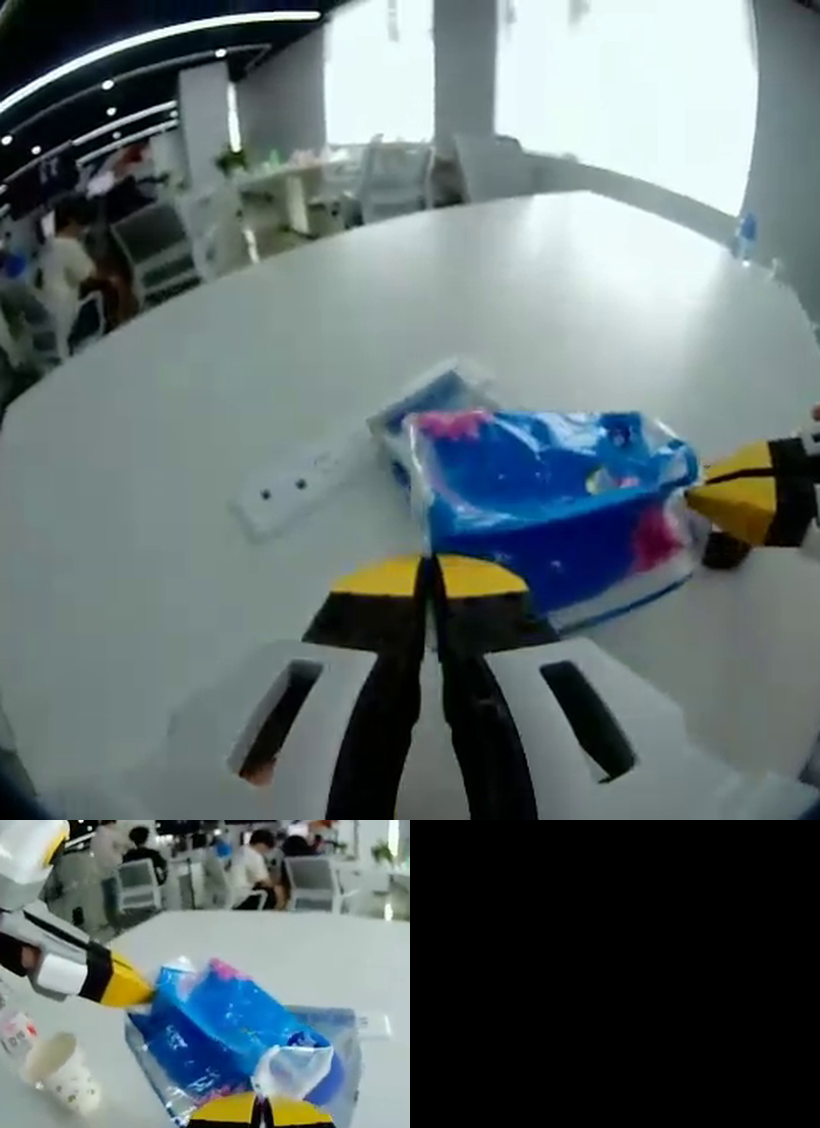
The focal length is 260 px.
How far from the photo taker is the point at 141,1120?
25.1 centimetres

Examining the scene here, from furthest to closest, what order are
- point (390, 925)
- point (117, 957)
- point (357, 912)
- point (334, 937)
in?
1. point (357, 912)
2. point (390, 925)
3. point (334, 937)
4. point (117, 957)

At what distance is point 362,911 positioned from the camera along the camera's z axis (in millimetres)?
2191

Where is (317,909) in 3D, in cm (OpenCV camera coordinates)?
(92.7, -55.8, 203.9)

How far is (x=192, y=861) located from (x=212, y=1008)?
3.698m

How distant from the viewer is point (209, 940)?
27.78 inches

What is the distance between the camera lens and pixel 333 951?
0.549m

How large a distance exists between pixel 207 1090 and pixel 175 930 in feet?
2.375

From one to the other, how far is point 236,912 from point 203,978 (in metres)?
0.761

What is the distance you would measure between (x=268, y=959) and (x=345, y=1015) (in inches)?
10.52

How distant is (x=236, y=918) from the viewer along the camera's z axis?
855mm

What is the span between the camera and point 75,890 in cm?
472.0

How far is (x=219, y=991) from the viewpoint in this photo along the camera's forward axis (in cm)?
19.3

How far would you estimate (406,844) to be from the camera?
392.6 centimetres

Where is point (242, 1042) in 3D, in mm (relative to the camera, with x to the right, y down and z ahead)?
(21, 40, 148)

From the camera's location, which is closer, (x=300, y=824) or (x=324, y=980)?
(x=324, y=980)

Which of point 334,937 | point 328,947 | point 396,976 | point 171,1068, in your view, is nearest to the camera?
point 171,1068

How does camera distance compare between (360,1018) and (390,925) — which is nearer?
(360,1018)

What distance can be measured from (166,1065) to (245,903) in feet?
7.404

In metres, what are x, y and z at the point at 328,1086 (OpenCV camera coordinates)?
(0.123, 0.118, 0.234)

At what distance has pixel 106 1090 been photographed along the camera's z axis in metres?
0.292

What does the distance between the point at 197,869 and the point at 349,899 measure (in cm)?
232.8

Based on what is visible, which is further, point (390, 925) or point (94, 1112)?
point (390, 925)
